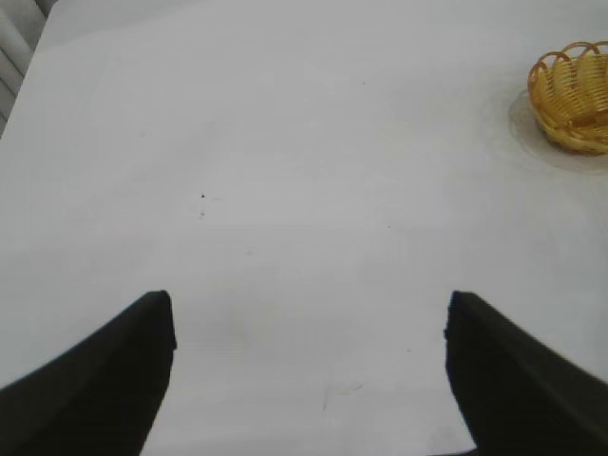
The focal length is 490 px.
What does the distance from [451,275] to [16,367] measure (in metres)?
0.32

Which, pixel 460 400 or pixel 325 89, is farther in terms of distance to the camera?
pixel 325 89

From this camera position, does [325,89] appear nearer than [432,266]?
No

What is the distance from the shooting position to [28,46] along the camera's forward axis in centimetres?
62.7

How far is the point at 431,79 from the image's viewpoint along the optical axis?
50.0 centimetres

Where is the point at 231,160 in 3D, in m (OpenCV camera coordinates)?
(-0.072, -0.050, 0.447)

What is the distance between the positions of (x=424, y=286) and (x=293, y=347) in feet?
0.35

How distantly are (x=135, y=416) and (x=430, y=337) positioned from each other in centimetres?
27.7

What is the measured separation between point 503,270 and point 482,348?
0.29 meters

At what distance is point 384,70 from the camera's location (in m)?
0.51

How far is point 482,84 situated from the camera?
1.620ft

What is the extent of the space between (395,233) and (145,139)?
250mm

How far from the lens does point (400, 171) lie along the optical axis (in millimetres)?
433

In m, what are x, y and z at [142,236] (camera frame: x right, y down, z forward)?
(-0.137, 0.017, 0.404)

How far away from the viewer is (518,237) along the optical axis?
1.280 ft

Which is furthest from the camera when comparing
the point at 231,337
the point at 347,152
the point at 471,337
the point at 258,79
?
the point at 258,79

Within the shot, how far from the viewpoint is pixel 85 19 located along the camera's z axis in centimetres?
58.1

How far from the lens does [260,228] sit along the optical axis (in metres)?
0.40

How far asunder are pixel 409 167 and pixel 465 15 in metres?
0.24

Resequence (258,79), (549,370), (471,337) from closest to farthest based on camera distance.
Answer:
(549,370) → (471,337) → (258,79)

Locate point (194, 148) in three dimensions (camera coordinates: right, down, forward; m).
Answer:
(-0.108, -0.062, 0.456)

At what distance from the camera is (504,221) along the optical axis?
15.71 inches

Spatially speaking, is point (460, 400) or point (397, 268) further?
point (397, 268)
